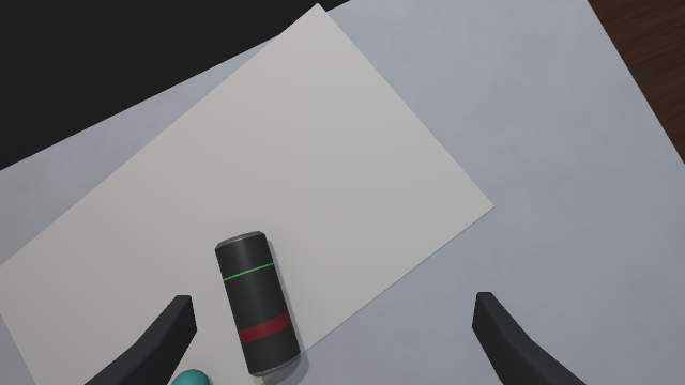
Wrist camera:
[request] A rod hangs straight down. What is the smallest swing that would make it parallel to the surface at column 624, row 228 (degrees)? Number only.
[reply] 90
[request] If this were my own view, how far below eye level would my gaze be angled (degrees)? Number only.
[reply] 79
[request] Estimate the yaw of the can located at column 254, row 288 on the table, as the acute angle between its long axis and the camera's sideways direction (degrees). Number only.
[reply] 71
